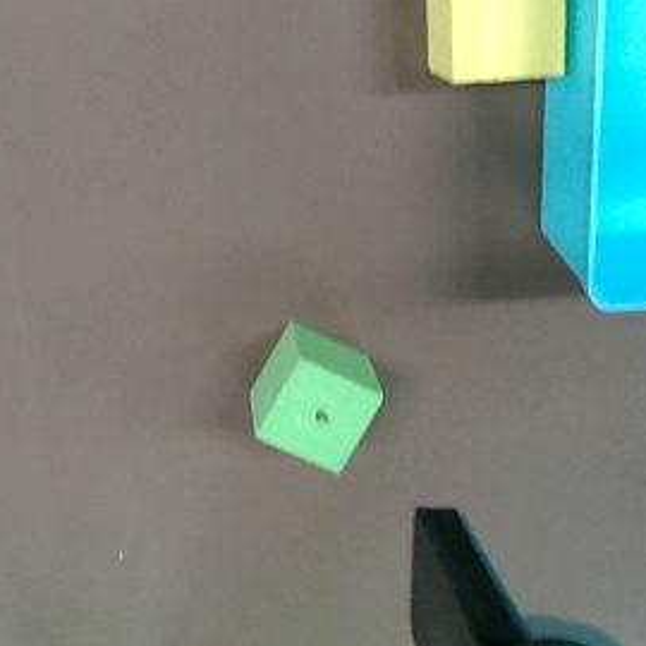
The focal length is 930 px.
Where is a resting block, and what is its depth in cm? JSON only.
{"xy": [317, 395], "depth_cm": 57.3}
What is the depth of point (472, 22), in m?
0.514
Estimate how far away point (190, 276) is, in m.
0.614
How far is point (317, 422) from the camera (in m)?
0.580
